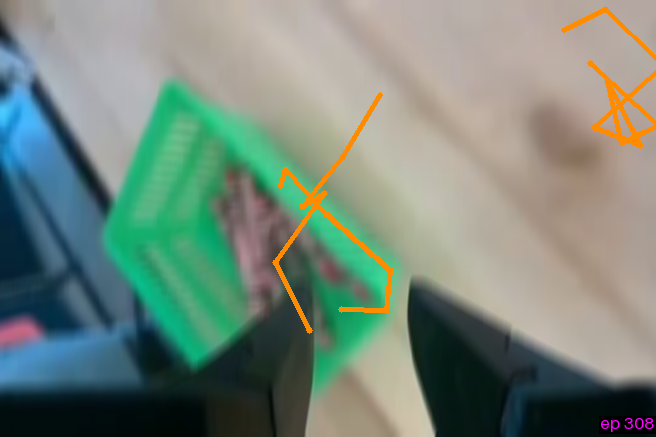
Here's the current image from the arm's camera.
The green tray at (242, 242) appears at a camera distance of 254 millimeters.
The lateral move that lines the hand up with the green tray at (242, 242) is 63 millimeters to the left.
